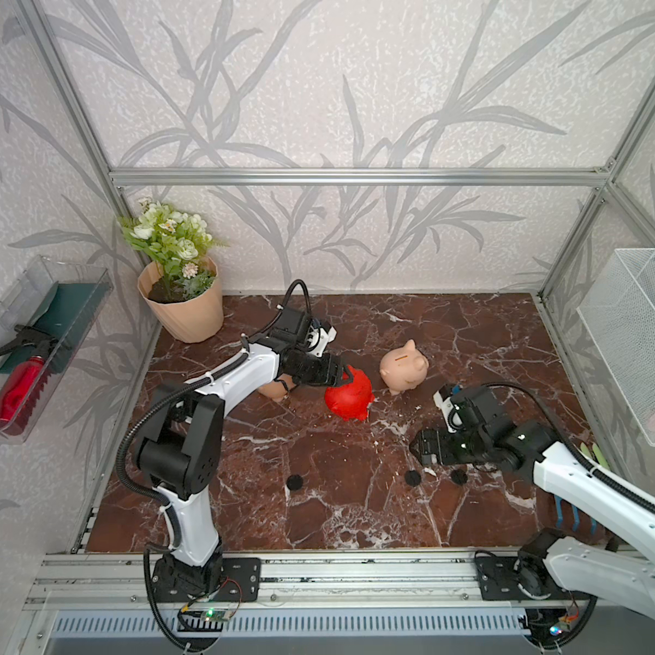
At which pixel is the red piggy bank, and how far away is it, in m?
(350, 399), 0.903 m
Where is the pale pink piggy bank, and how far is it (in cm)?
(402, 369), 95.8 cm
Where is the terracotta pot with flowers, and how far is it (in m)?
(183, 285), 1.009 m
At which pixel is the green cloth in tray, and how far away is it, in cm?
(66, 314), 76.1 cm
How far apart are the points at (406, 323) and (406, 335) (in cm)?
4.5
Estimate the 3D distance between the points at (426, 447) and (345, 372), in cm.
24.4
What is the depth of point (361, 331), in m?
1.145
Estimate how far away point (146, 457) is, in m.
0.504
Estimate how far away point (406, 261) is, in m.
1.193
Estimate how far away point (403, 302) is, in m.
1.213
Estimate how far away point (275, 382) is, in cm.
78.1
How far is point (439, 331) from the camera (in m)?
1.145
